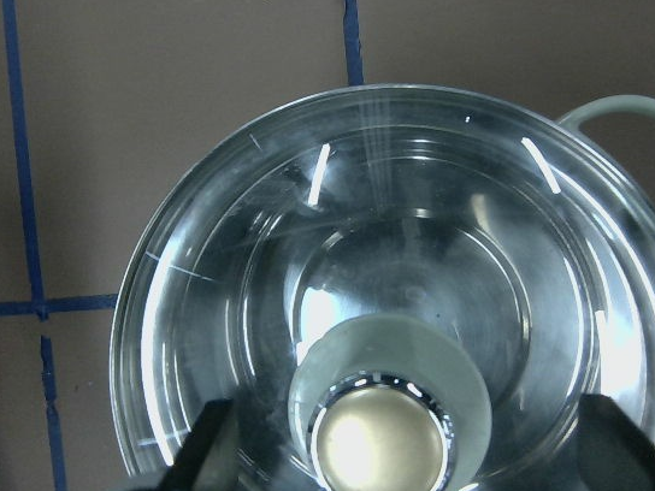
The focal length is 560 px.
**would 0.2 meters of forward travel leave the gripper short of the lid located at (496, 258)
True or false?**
false

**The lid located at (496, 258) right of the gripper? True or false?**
true

